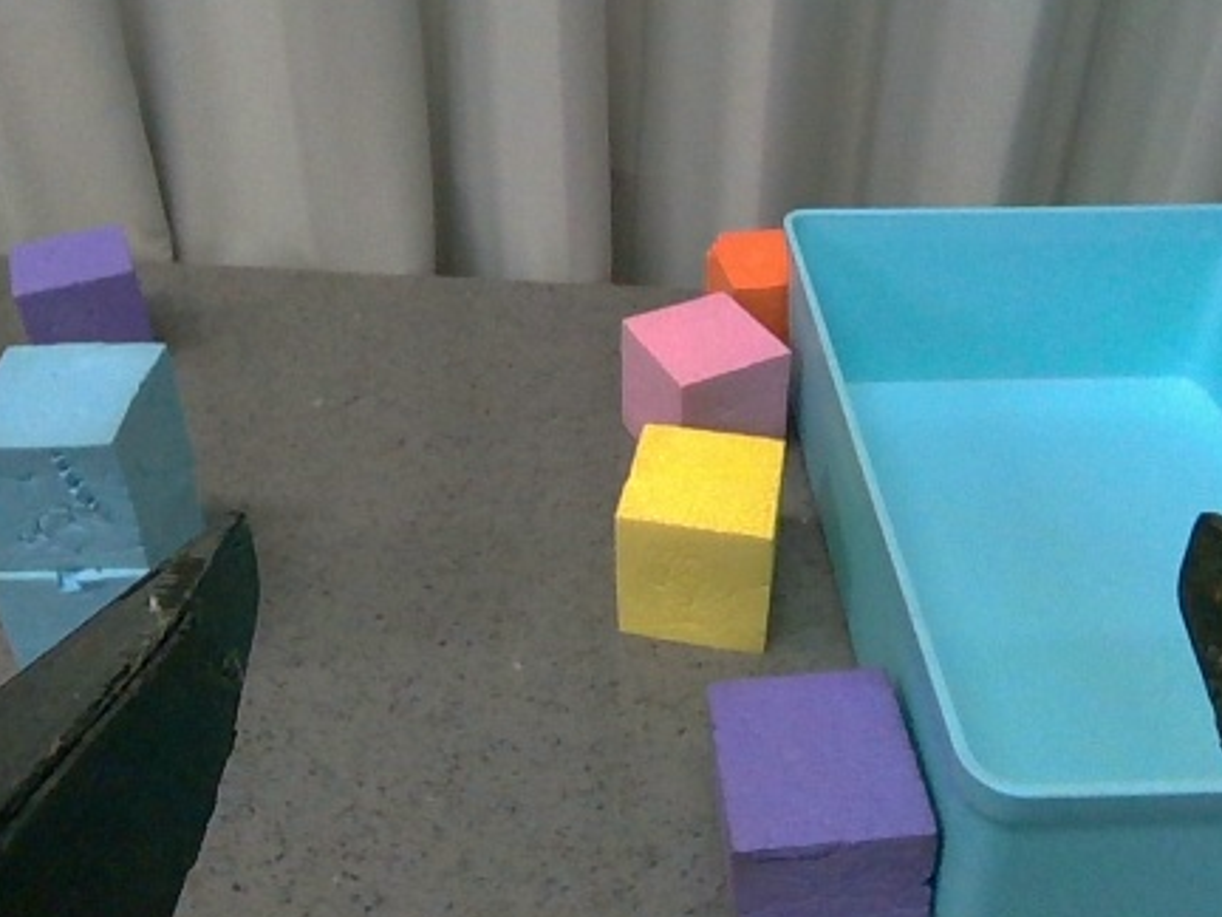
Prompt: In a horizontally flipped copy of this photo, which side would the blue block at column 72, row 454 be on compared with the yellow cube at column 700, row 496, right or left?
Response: right

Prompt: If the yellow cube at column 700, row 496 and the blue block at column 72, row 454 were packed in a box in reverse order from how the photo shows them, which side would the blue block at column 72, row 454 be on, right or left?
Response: right

